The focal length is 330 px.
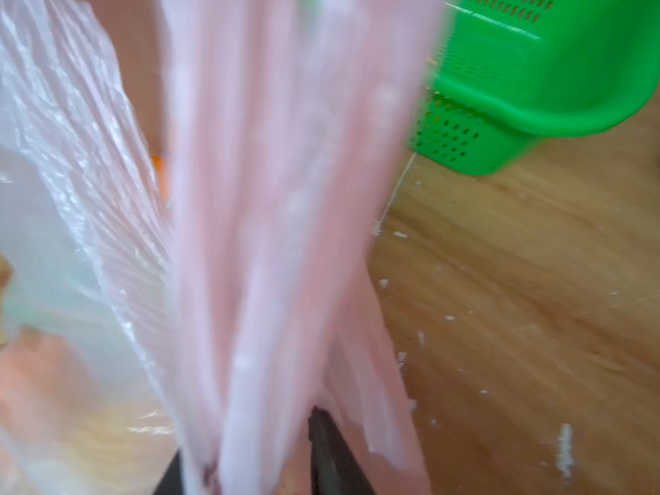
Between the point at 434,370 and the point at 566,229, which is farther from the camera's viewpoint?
the point at 566,229

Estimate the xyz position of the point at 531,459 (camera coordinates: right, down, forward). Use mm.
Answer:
(118, 121, 234)

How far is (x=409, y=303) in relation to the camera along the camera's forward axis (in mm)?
265

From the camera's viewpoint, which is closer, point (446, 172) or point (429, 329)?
point (429, 329)

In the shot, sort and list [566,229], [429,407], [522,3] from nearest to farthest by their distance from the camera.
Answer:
[429,407], [566,229], [522,3]

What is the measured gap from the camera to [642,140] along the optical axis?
35.5cm

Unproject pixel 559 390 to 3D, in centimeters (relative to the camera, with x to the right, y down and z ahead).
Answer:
(14.4, 8.7, 25.4)

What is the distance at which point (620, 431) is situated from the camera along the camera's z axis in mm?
249

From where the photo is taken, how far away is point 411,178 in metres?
0.312

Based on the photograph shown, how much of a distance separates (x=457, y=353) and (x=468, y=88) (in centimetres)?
16.2

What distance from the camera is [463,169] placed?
0.998 feet

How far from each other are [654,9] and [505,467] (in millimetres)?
304

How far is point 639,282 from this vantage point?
0.295 metres

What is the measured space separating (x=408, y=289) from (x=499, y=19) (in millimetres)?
311

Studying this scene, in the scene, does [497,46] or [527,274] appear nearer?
[527,274]

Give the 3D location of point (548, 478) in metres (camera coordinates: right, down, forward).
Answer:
(0.125, 0.129, 0.231)

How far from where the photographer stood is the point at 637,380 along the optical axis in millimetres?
264

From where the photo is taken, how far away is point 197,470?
0.070m

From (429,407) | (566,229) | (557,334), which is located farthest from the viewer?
(566,229)

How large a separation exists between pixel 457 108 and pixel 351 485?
0.239 m

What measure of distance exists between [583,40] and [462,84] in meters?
0.209

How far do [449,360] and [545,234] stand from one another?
130 mm

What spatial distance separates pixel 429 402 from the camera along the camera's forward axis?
23.8 centimetres
